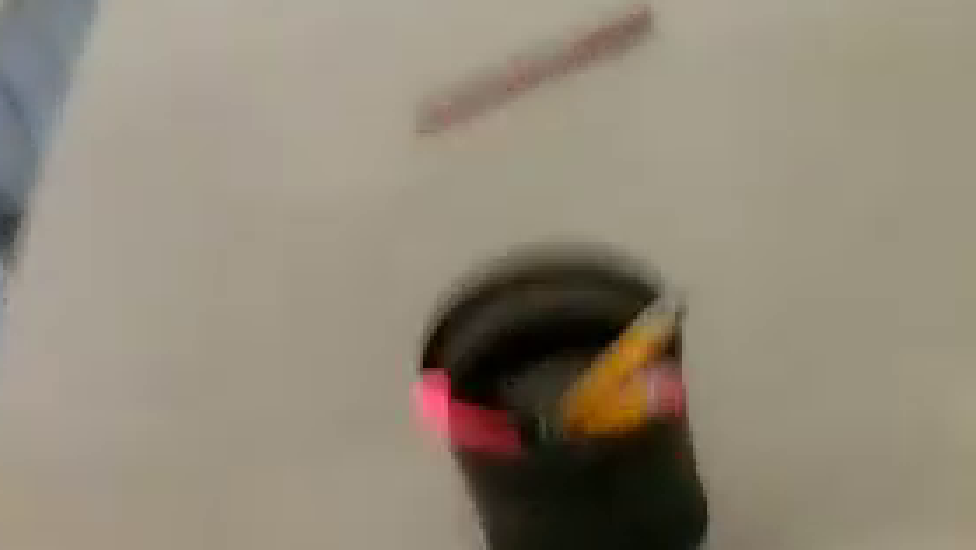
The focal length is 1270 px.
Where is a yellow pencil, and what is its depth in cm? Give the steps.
Location: (599, 404)
Endpoints: (573, 432), (677, 328)
Apparent size = sqrt((677 - 573)**2 + (432 - 328)**2) = 147 px
True size ~ 4.3 cm
Distance from the camera = focal length * true size / apparent size = 1270 * 4.3 / 147 = 37.1 cm
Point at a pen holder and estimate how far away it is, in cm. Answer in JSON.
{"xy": [592, 520], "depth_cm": 39.8}
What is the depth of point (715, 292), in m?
0.530
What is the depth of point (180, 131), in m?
0.657
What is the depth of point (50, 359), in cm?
55.9
